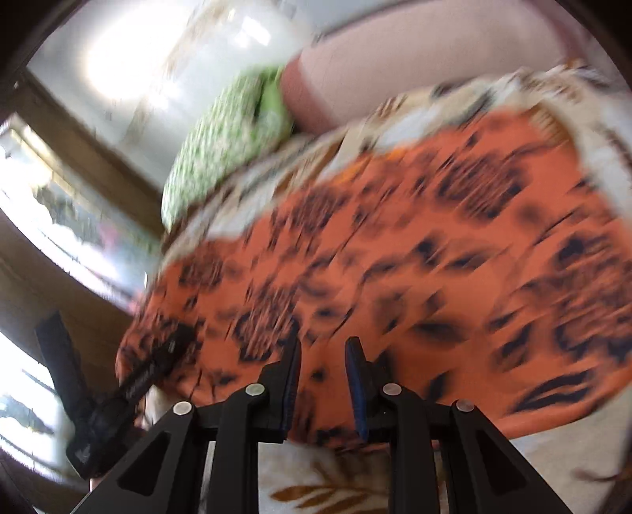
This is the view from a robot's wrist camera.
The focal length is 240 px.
Work out how far the spot at <211, 155> is from the spot at <141, 208>.
Options: 47.4 inches | 18.5 inches | 29.6 inches | 75.8 inches
29.6 inches
Of the spot at <439, 426> and the spot at <241, 138>, which one is farther from the camera?
Options: the spot at <439, 426> | the spot at <241, 138>
the spot at <241, 138>
Compare the depth of the spot at <221, 450> and the spot at <303, 97>; which is closer to the camera?
Options: the spot at <303, 97> | the spot at <221, 450>
the spot at <221, 450>
